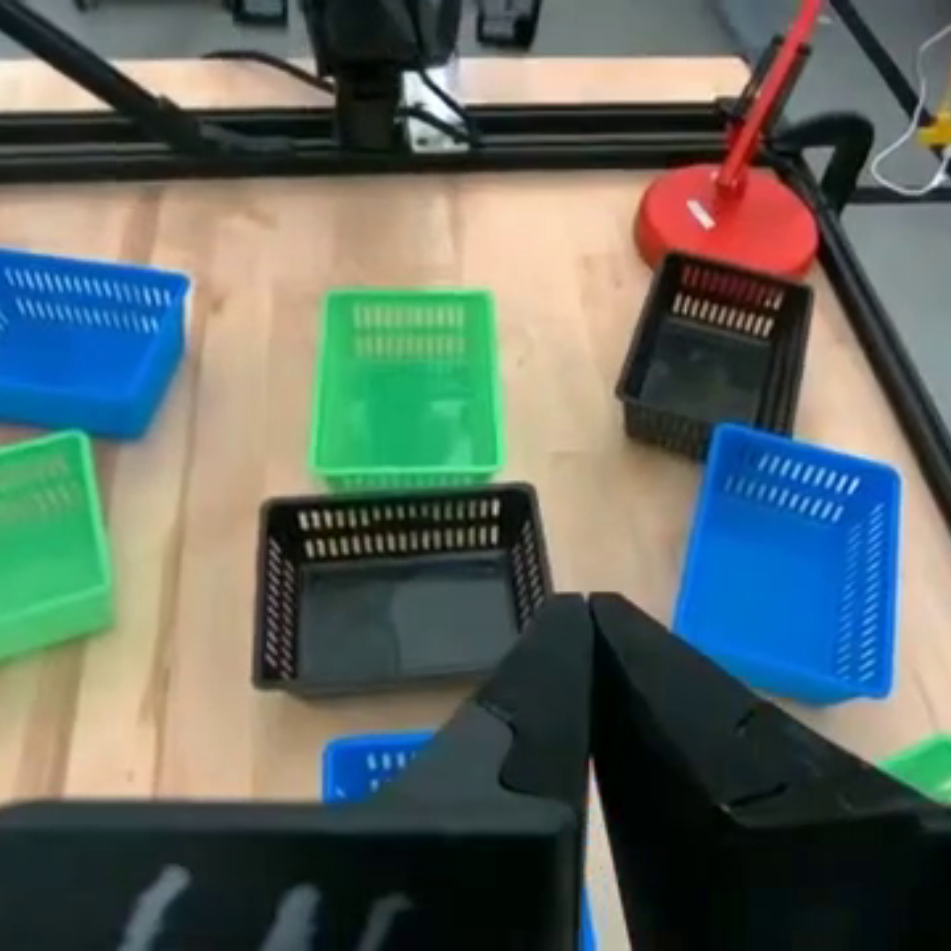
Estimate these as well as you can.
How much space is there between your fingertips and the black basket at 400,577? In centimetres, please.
40.0 cm from the fingertips.
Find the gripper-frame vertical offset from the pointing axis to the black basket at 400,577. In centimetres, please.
You'd move 17.5 cm down.
